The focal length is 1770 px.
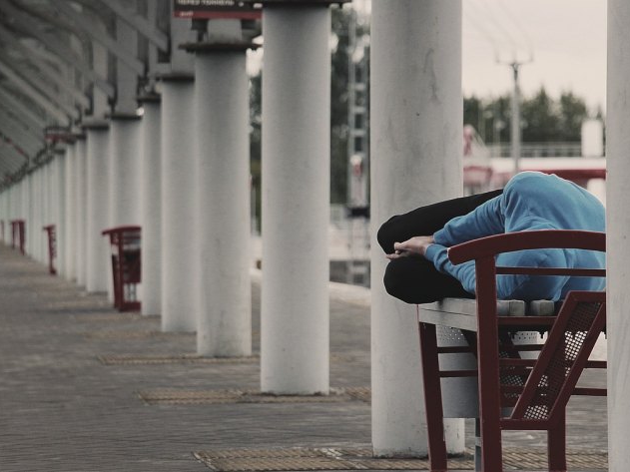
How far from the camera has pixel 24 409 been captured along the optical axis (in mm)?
11382

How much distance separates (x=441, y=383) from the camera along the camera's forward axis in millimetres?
6756

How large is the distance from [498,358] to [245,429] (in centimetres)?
444

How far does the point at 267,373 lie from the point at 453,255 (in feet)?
22.3

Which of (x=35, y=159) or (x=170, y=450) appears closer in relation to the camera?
(x=170, y=450)

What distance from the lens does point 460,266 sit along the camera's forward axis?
6.25 metres

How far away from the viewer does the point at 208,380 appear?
1372cm

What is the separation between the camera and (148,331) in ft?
65.8

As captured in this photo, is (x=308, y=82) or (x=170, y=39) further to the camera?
(x=170, y=39)

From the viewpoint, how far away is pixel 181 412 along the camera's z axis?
11.3 metres

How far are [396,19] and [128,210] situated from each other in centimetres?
1842

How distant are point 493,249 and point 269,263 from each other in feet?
22.3

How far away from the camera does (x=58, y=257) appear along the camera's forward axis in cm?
3922

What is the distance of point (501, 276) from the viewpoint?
6106mm

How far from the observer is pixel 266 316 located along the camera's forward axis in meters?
12.7

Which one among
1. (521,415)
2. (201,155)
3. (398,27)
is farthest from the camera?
(201,155)

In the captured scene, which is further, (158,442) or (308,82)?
(308,82)

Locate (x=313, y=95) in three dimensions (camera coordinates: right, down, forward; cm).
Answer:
(-1, -99, 1248)

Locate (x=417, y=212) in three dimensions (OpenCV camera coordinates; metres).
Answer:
(0.39, -0.09, 6.72)

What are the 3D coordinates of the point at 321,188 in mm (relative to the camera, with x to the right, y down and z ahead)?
(50, -342, 12589)

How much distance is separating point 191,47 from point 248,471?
8.15m

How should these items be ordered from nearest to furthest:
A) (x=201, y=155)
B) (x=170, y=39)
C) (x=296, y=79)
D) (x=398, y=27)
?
1. (x=398, y=27)
2. (x=296, y=79)
3. (x=201, y=155)
4. (x=170, y=39)

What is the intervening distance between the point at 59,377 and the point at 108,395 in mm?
1554
